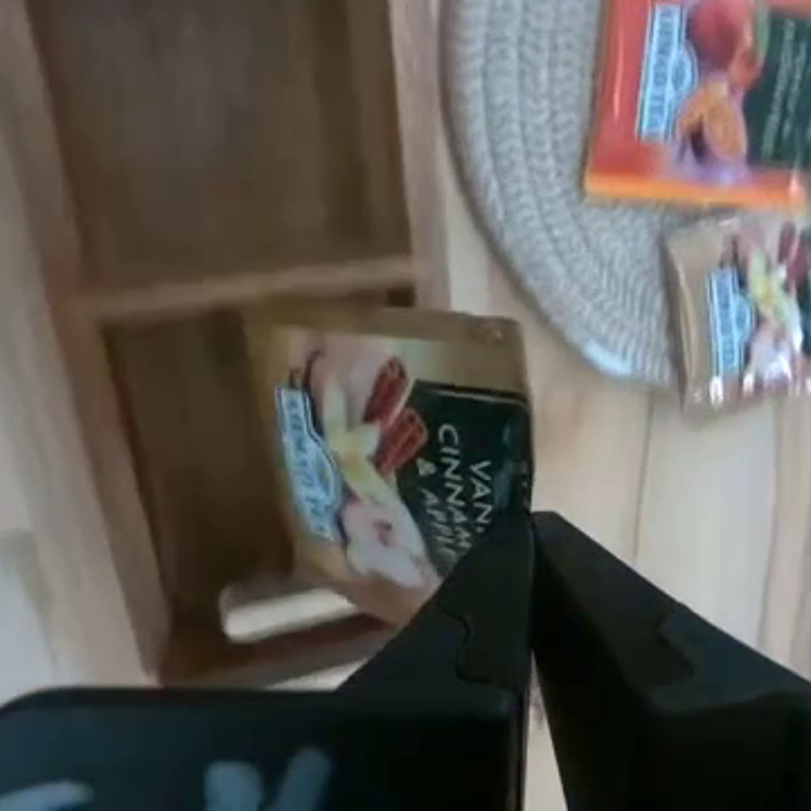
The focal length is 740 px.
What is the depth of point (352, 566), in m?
0.149
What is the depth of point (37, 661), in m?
0.202
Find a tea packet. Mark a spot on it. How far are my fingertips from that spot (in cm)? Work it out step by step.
Where the fingertips would meet: at (529, 534), depth ≈ 10.9 cm
Tea packet: at (767, 269), depth ≈ 22.9 cm
Ahead = object depth − fingertip depth = 22.9 − 10.9 = 12.0 cm
Right of the fingertips ≈ 8.6 cm
Down from the fingertips ≈ -6.3 cm
Straight-line distance = √(ahead² + right² + down²) = √(12.0² + 8.6² + (-6.3)²) = 16.1 cm
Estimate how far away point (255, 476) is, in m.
0.202
